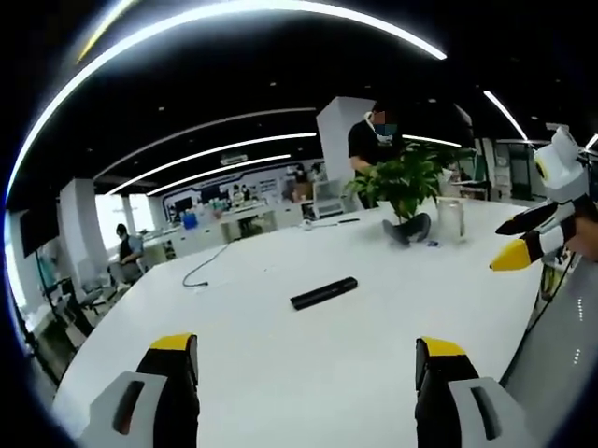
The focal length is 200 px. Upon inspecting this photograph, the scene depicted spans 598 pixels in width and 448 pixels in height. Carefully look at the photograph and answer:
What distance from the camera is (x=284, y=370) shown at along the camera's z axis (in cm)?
23.6

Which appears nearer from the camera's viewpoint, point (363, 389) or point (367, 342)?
point (363, 389)

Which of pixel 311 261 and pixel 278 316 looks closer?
pixel 278 316

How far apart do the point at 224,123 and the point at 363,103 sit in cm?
259.0

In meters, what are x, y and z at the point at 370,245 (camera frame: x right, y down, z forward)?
(0.210, 0.018, 0.653)

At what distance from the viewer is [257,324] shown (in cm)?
35.1

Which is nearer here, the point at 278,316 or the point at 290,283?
the point at 278,316

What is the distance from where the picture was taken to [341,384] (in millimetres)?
198

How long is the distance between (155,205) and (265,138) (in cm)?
343.1

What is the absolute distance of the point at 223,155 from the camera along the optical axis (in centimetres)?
445.8

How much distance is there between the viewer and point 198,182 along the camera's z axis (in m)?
4.518

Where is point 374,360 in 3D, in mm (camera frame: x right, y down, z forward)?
(90, 166, 224)

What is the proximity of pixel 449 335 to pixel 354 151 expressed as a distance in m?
1.387

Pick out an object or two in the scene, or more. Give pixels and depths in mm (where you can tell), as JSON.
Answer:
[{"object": "black remote control", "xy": [323, 292], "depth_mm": 403}, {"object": "leafy green plant", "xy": [403, 177], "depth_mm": 575}, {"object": "clear jar", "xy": [450, 219]}, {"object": "white table", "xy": [280, 355], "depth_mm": 267}, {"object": "dark pot", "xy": [408, 230], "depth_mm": 617}]

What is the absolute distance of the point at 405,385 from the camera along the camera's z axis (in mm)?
169

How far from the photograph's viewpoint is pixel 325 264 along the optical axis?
22.58 inches

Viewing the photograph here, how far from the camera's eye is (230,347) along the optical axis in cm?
29.1

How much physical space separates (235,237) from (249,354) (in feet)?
11.155
